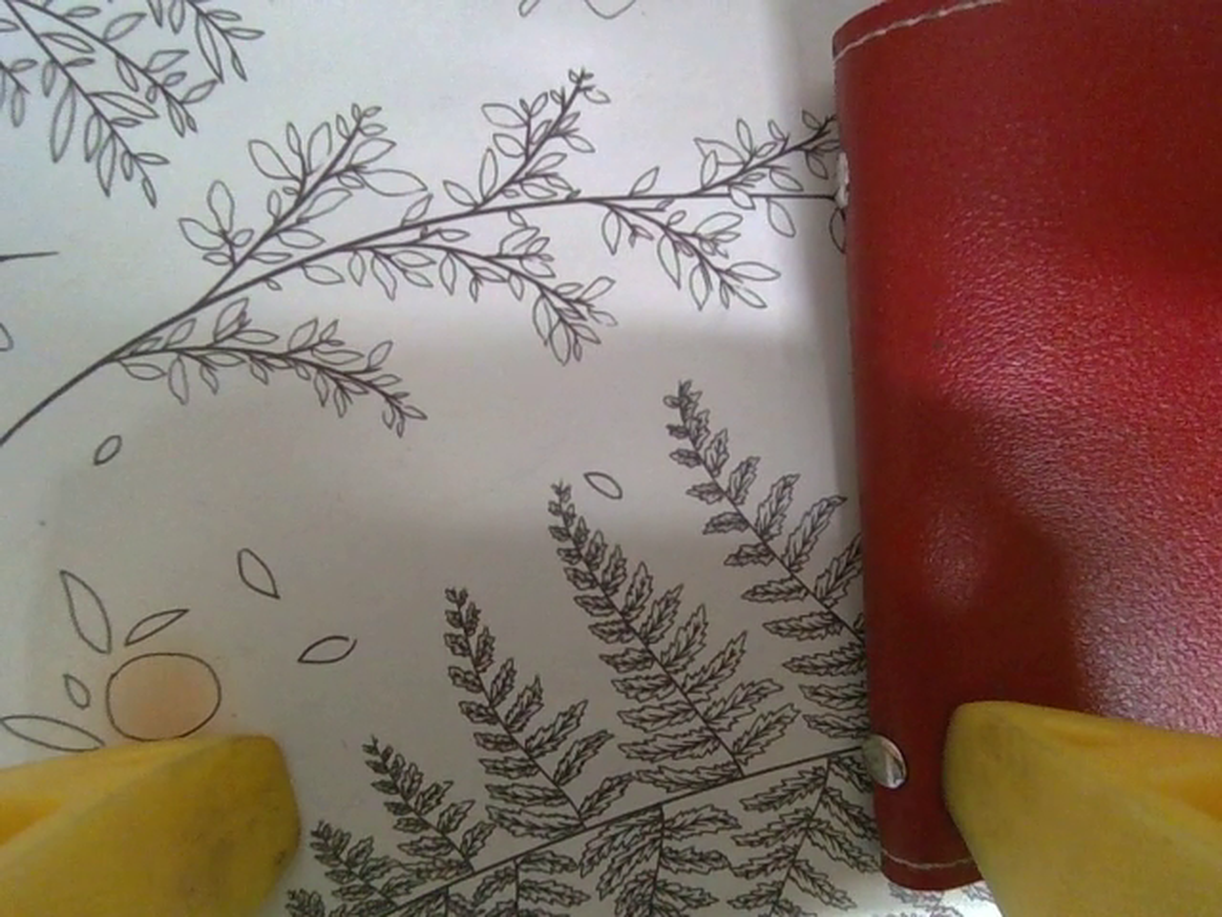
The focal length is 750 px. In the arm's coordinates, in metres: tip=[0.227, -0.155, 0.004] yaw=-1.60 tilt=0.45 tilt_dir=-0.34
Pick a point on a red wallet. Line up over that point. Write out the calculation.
Red wallet: at (1033, 142)
Spot straight below the gripper: (630, 728)
Error right in the picture ≈ 0.042 m
Error up in the picture ≈ 0.069 m
Picture right, in the arm's axes = (cos(yaw), sin(yaw)) = (cos(-1.60), sin(-1.60)) = (-0.029, -1.000)
Picture up, in the arm's axes = (-sin(yaw), cos(yaw)) = (1.000, -0.029)
Move = error right × picture right + error up × picture up = 0.042 × (-0.029, -1.000) + 0.069 × (1.000, -0.029) = (0.068, -0.044) m
Goal = tip + move = (0.227, -0.155) + (0.068, -0.044) = (0.295, -0.199) m
Distance to move = √(0.068² + (-0.044)²) = 0.081 m
Lined up already (within 0.02 m)? 0.081 ≥ 0.02, so no
